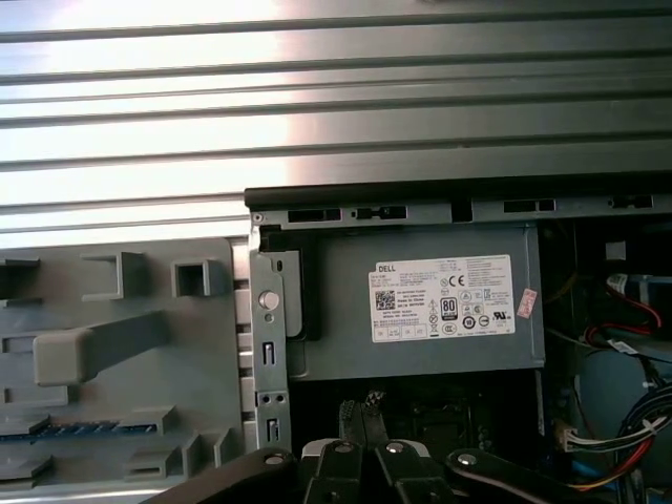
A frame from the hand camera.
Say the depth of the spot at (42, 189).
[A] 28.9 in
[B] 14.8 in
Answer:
[B] 14.8 in
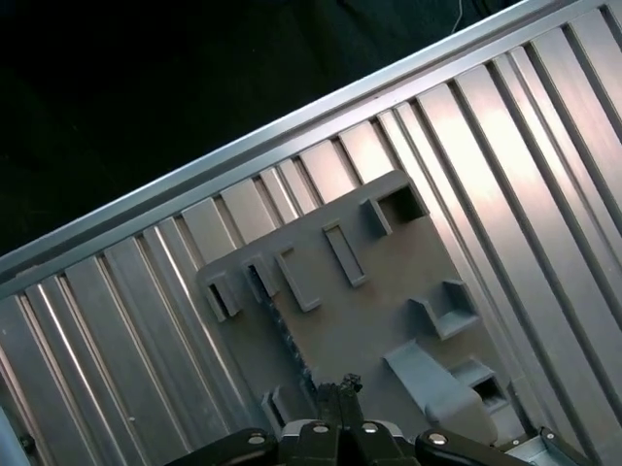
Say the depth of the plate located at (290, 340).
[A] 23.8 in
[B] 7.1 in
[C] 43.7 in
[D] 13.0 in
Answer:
[D] 13.0 in
